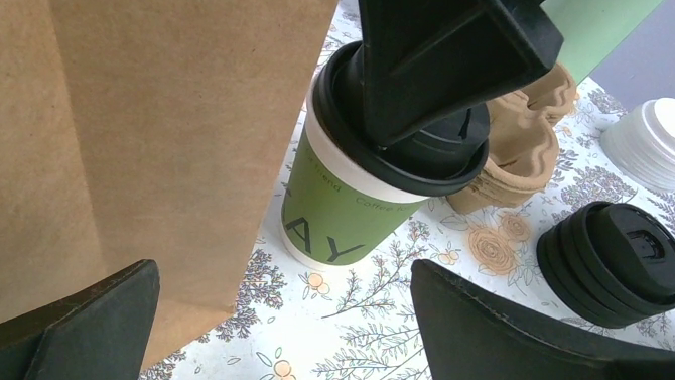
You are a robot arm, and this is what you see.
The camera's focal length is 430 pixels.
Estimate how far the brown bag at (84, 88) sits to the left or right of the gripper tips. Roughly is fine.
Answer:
That's 46 mm left.
